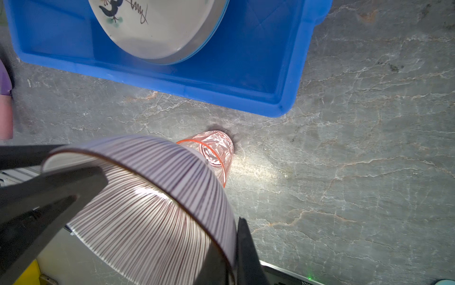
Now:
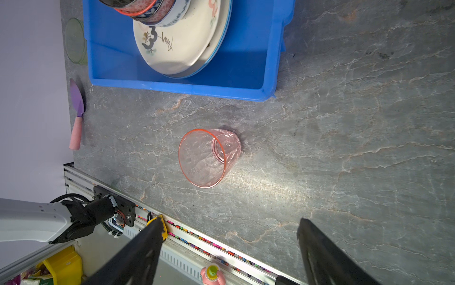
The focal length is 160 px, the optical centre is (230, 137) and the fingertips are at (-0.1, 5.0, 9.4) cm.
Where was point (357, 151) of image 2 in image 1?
[351, 160]
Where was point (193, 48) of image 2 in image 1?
[180, 26]
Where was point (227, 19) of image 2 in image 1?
out of view
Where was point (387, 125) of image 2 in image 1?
[383, 138]
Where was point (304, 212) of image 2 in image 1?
[294, 213]
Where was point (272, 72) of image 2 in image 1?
[295, 86]
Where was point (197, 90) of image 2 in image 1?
[192, 93]
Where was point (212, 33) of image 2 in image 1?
[209, 9]
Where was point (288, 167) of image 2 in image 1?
[282, 172]
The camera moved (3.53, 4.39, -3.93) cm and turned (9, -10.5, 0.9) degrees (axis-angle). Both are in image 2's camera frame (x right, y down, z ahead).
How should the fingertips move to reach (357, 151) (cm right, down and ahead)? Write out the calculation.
Match in image 1: (351, 160)
Lens distortion: small
With the camera's turn undone = (351, 160) rotated by (-9, 10.5, -0.9) degrees = (413, 191)
Shift in x = 413 − 357 = 56 px
Pixels from centre = 413 − 230 = 183 px
Depth = (focal length × move right − pixels from centre × move ahead) ÷ shift = (160 × 3.53 − 183 × (-3.93)) ÷ 56 = (564.8 − (-719.19)) ÷ 56 = 1283.99 ÷ 56 = 22.9 cm
Right of the camera = (x − centre x) × depth ÷ focal length = (357 − 230) × 22.9 ÷ 160 = 18.2 cm
Down from the camera = (y − centre y) × depth ÷ focal length = (151 − 137) × 22.9 ÷ 160 = 2.0 cm
Offset = (right, down, depth) − fingertips = (18.2, 2.0, 22.9) − (-0.1, 5.0, 9.4) = (18.3, -3.0, 13.5) cm
Between the fingers? no
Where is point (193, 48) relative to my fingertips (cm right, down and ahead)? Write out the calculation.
Match in image 1: (180, 26)
Lens distortion: small
With the camera's turn undone = (180, 26) rotated by (-9, 10.5, -0.9) degrees = (212, 64)
Shift in x = 212 − 193 = 19 px
Pixels from centre = 212 − 230 = -18 px
Depth = (focal length × move right − pixels from centre × move ahead) ÷ shift = (160 × 3.53 − (-18) × (-3.93)) ÷ 19 = (564.8 − 70.74) ÷ 19 = 494.06 ÷ 19 = 26.0 cm
Right of the camera ≈ -5.9 cm
Down from the camera ≈ -13.6 cm
Offset = (right, down, depth) − fingertips = (-5.9, -13.6, 26.0) − (-0.1, 5.0, 9.4) = (-5.8, -18.6, 16.6) cm
Between the fingers? no
